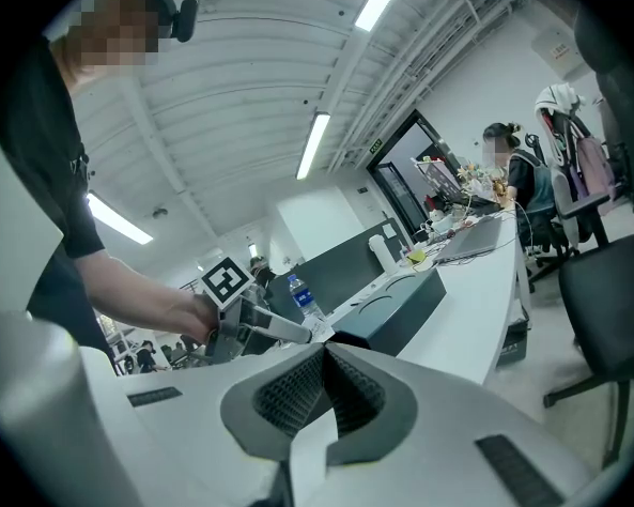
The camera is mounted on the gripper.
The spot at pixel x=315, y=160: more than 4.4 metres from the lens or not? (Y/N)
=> N
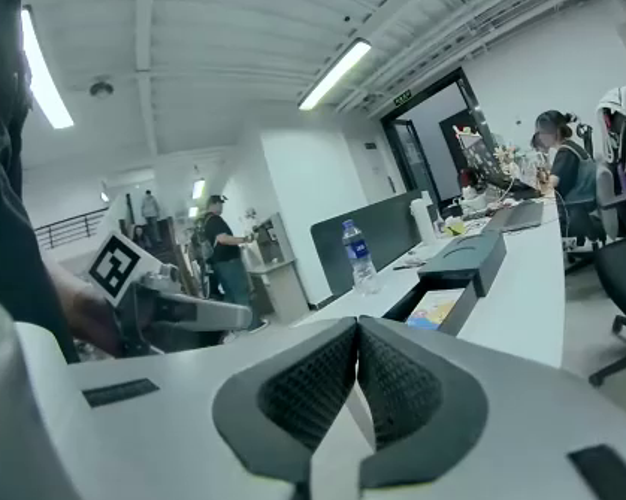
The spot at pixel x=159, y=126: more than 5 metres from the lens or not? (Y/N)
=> N
